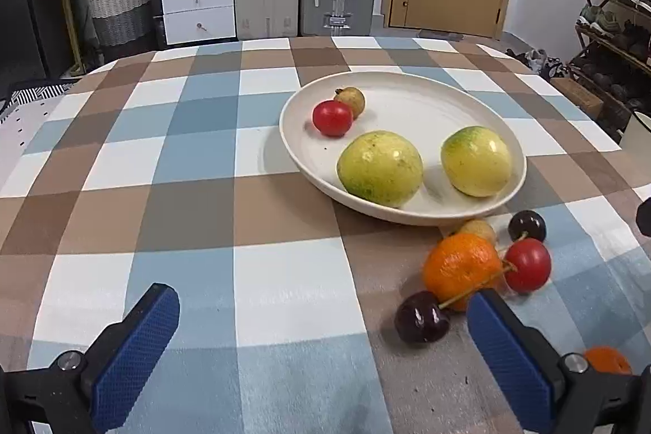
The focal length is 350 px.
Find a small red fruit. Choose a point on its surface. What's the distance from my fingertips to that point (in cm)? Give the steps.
Where the fingertips would meet: at (321, 278), depth ~ 13.1 cm
Small red fruit: at (332, 118), depth ~ 31.1 cm
Forward = object depth - fingertip depth = 31.1 - 13.1 = 18.0 cm
Right of the fingertips ~ 1.0 cm
Down from the fingertips ~ -9.8 cm
Straight-line distance = sqrt(forward**2 + right**2 + down**2) = sqrt(18.0**2 + 1.0**2 + (-9.8)**2) = 20.5 cm
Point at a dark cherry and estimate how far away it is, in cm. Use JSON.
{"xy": [420, 323], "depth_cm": 17.0}
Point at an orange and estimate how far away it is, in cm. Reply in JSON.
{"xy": [464, 262], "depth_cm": 18.1}
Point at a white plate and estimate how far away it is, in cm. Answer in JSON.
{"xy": [417, 108], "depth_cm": 37.1}
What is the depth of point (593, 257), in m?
0.229
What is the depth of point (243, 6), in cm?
188.9
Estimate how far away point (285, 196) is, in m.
0.271
